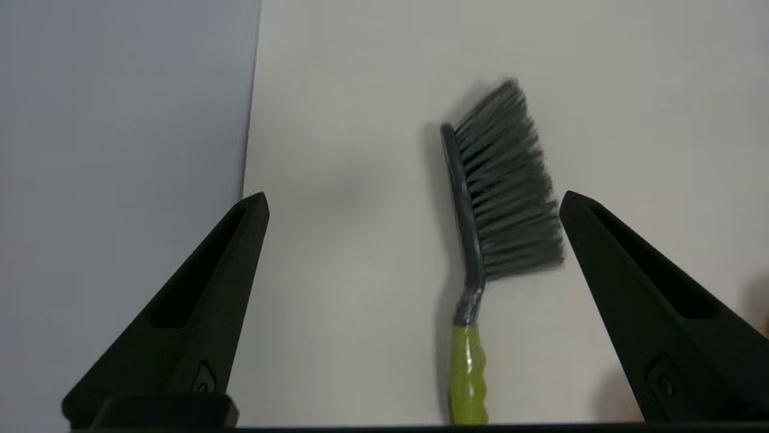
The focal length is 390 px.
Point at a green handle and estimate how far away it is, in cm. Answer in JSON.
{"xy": [468, 356], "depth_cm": 28.6}
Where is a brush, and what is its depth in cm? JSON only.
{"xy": [506, 206], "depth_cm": 29.1}
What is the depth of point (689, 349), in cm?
6.9
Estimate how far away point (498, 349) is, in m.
0.313
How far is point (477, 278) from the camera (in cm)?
29.5
